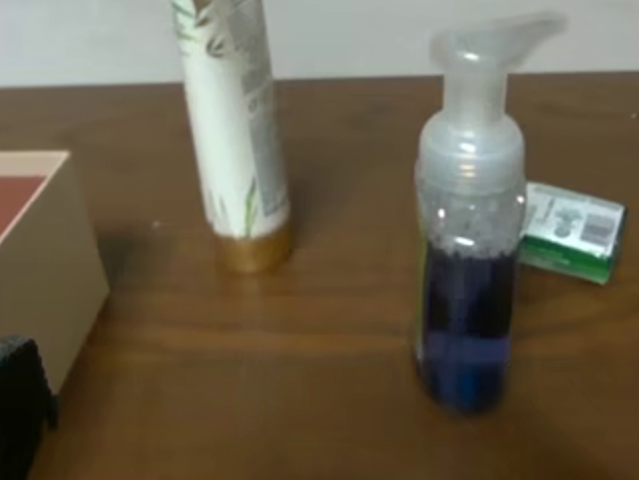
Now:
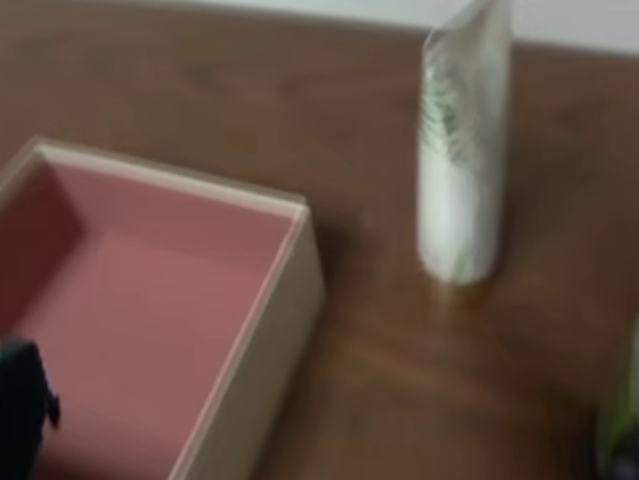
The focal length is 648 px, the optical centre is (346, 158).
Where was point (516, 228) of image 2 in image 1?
[311, 204]
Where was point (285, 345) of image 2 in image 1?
[52, 316]
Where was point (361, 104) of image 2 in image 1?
[144, 140]
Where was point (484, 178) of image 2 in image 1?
[252, 86]
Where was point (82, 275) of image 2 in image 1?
out of view
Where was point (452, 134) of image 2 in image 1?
[208, 23]
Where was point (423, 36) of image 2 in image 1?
hidden
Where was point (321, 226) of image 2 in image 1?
[102, 236]
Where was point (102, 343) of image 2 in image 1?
out of view
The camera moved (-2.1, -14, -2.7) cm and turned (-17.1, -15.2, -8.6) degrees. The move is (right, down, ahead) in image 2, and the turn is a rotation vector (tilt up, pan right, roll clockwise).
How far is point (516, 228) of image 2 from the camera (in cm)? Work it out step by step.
Match in image 1: (311, 204)
Lens distortion: small
With the camera's turn undone = (311, 204) rotated by (17.1, 15.2, 8.6) degrees = (495, 14)
Disparity in y = 14 − 228 = -214 px
Pixels from centre = 14 − 158 = -144 px
Depth = (focal length × move down − pixels from centre × move ahead) / disparity = (648 × (-14) − (-144) × (-2.7)) / (-214) = (-9072 − 388.8) / (-214) = -9460.8 / (-214) = 44.2 cm
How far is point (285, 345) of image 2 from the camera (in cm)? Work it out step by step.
Match in image 1: (52, 316)
Lens distortion: small
With the camera's turn undone = (52, 316) rotated by (17.1, 15.2, 8.6) degrees = (241, 86)
Disparity in y = 86 − 345 = -259 px
Pixels from centre = 86 − 158 = -72 px
Depth = (focal length × move down − pixels from centre × move ahead) / disparity = (648 × (-14) − (-72) × (-2.7)) / (-259) = (-9072 − 194.4) / (-259) = -9266.4 / (-259) = 35.8 cm
